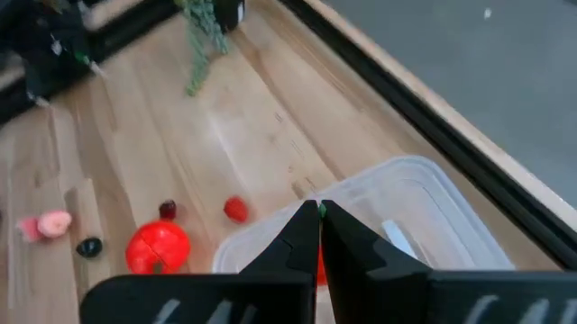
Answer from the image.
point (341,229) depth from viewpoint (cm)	7.9
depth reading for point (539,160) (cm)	27.0
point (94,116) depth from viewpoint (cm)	45.8
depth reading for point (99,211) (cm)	37.1
